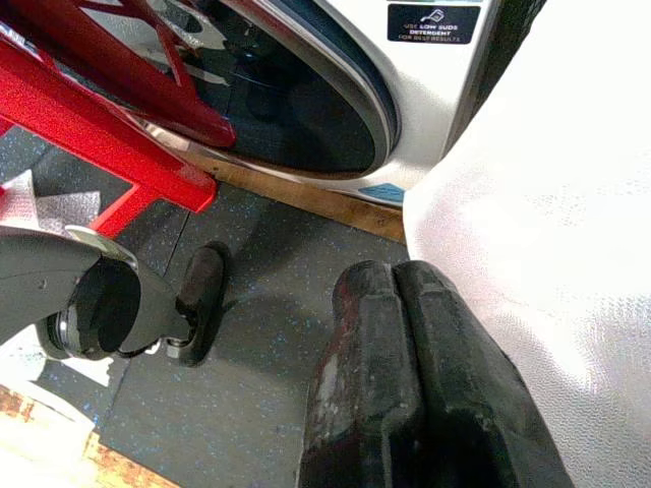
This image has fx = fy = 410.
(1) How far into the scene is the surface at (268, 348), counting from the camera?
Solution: approx. 63.9 centimeters
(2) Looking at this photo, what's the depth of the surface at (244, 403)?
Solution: approx. 62.9 centimeters
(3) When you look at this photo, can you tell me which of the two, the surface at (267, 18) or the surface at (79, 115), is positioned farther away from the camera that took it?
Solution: the surface at (79, 115)
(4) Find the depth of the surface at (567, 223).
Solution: approx. 12.7 centimeters
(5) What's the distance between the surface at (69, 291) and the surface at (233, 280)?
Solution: approx. 38.5 centimeters
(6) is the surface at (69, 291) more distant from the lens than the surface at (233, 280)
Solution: no
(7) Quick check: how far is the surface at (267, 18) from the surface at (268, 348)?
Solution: approx. 51.8 centimeters
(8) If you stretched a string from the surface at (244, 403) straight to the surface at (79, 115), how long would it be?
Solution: approx. 44.9 centimeters
